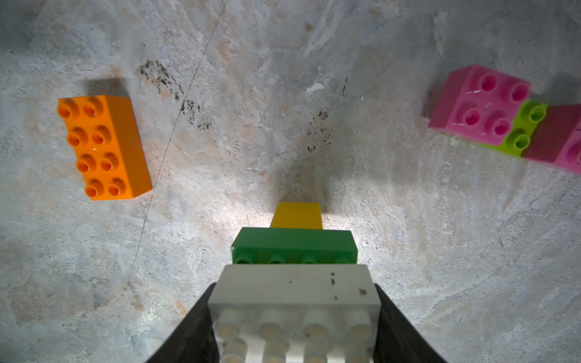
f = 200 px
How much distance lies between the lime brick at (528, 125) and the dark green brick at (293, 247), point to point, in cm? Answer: That's roughly 16.2 centimeters.
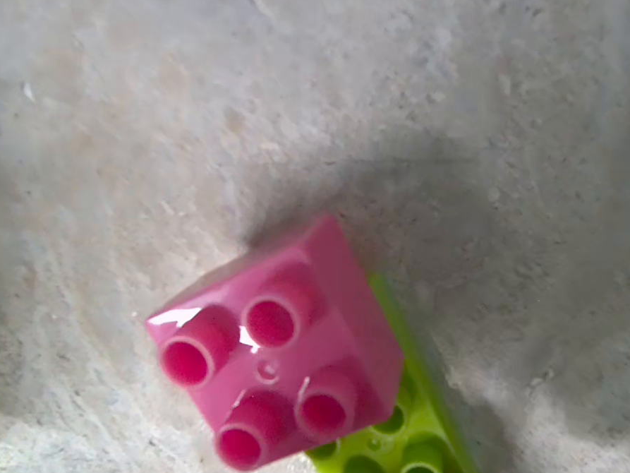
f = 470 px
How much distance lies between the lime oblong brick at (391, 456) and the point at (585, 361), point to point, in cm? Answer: That's roughly 4.7 centimeters.
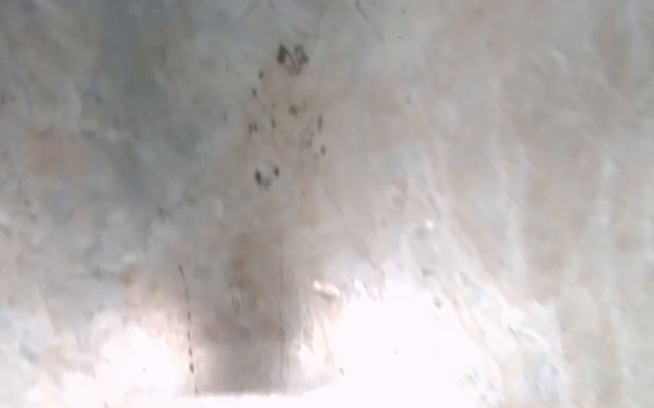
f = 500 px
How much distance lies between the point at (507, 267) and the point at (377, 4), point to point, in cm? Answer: That's roughly 6.6 centimeters.
